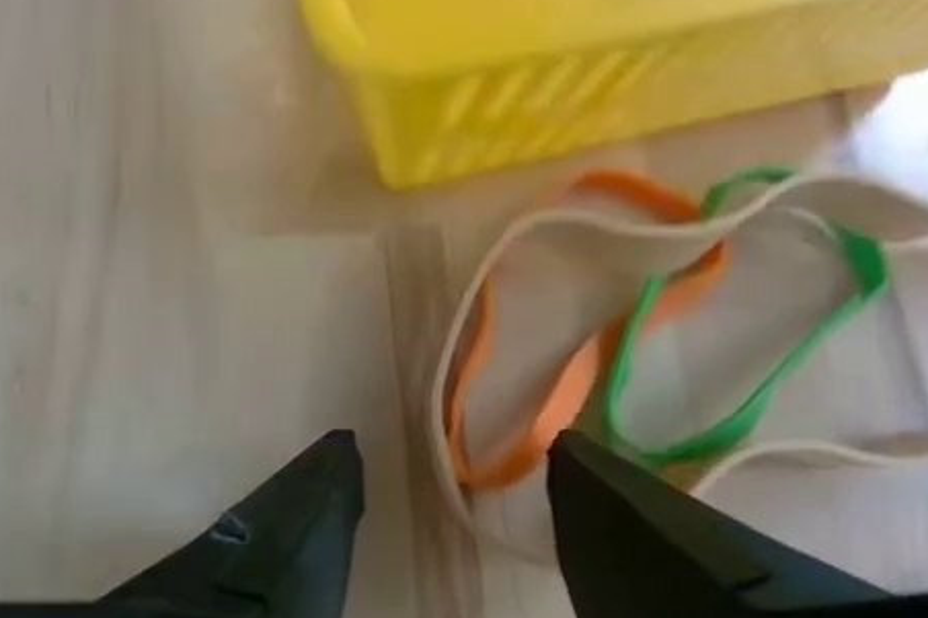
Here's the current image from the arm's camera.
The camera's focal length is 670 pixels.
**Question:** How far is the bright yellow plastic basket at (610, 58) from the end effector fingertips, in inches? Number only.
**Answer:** 2.5

